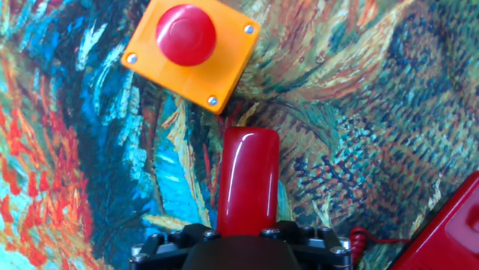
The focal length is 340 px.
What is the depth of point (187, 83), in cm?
24.3
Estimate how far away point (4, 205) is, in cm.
30.5
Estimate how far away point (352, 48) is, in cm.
30.9
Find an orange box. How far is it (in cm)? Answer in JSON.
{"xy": [203, 82], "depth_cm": 24.3}
